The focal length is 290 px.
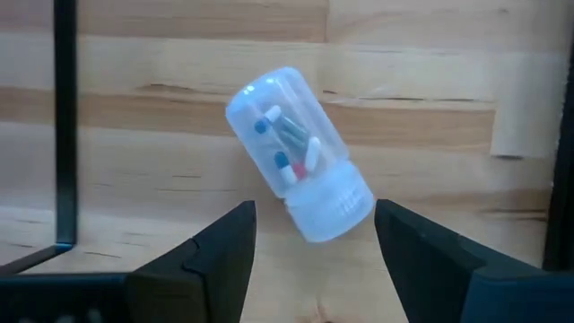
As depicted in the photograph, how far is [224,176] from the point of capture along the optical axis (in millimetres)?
142

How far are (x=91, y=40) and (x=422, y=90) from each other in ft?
0.533

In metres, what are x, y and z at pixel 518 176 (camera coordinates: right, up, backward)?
(0.100, -0.006, -0.128)

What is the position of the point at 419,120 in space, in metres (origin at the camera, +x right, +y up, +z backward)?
(0.057, 0.019, -0.131)

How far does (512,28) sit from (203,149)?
148 millimetres

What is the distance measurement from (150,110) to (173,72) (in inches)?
0.88

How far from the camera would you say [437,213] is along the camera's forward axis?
0.437 feet

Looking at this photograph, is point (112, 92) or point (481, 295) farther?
point (112, 92)

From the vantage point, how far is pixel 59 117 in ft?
0.484

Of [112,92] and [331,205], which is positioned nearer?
[331,205]

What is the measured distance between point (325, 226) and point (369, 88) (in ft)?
0.223

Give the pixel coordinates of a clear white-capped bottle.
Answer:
[299,165]

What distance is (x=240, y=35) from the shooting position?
137 mm

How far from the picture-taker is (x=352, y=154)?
0.135 m

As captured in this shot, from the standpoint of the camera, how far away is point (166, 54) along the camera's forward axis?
14.1 centimetres

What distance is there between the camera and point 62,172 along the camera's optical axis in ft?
0.490

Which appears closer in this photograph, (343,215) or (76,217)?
(343,215)

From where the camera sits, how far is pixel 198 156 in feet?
0.467
